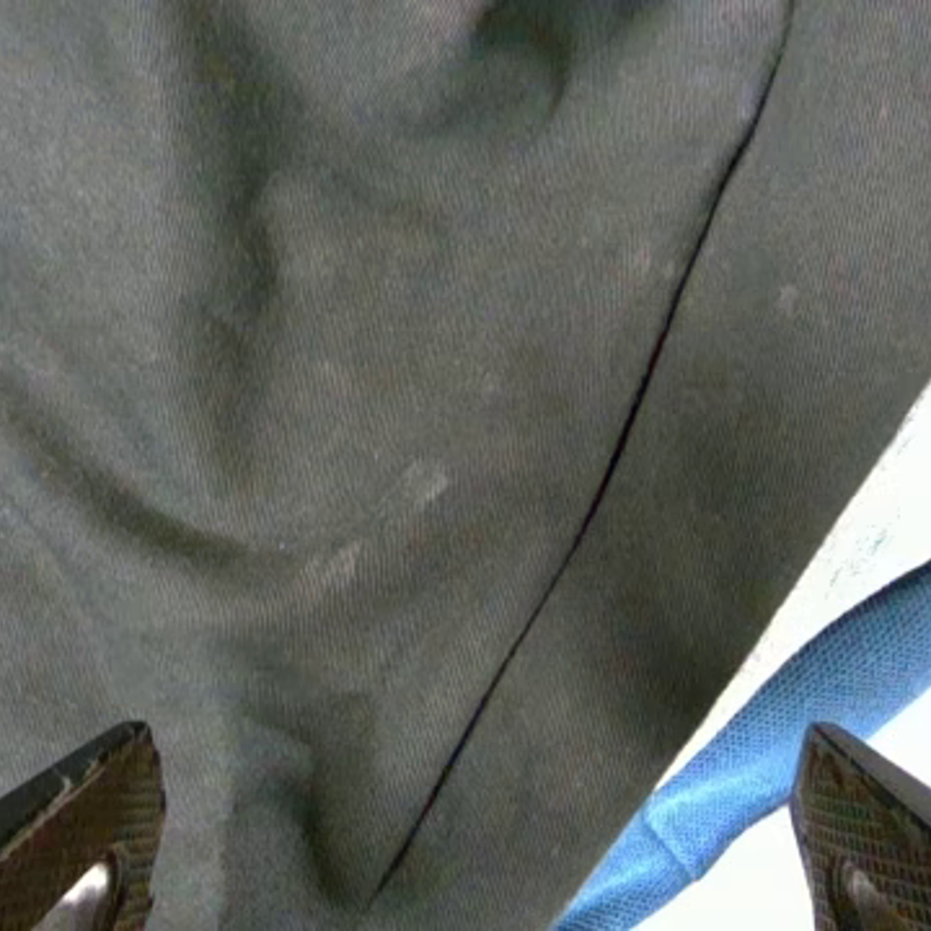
**Question:** What's the left-right separation from the fingertips to the black cloth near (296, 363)?
**Answer:** 2.5 centimeters to the left

**Question:** What's the left-right separation from the fingertips to the blue garment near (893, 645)?
**Answer:** 6.7 centimeters to the right

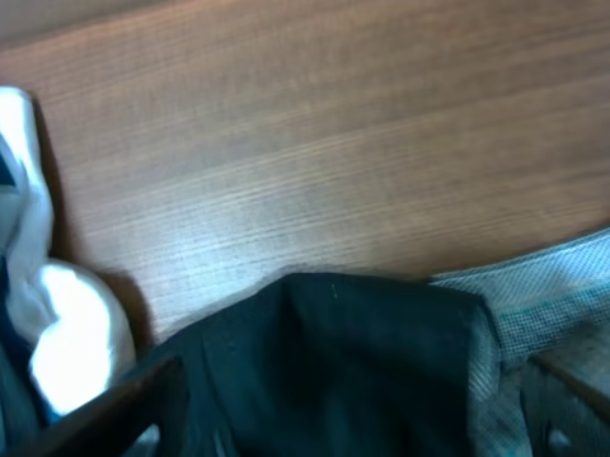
**Question:** What's the left-right separation from the fingertips to the black cloth near (327, 363)?
**Answer:** 1.2 centimeters to the left

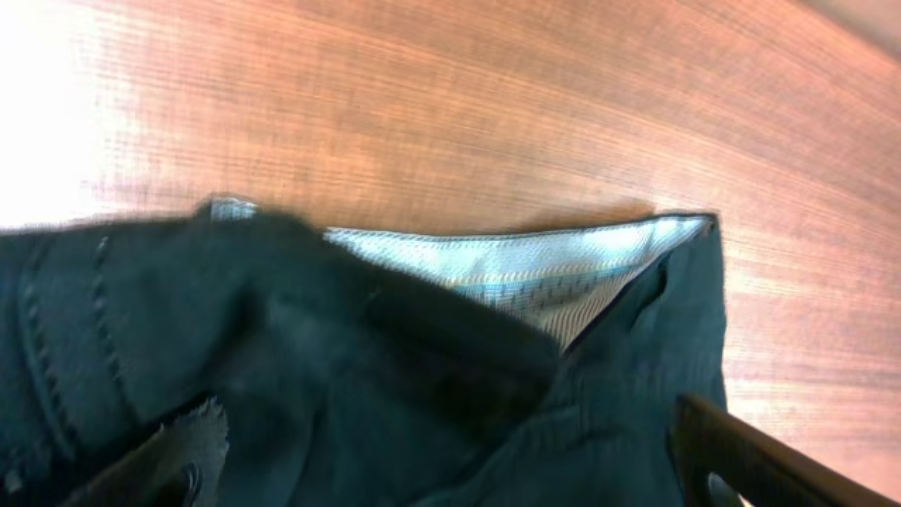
**Question:** What's the left-right separation from the fingertips to the fabric near (408, 396)?
**Answer:** 1.7 centimeters to the left

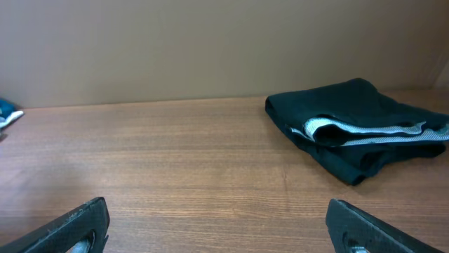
**Question:** What's the left-right separation from the fingertips to the black cloth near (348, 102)?
**Answer:** 24.1 centimeters to the right

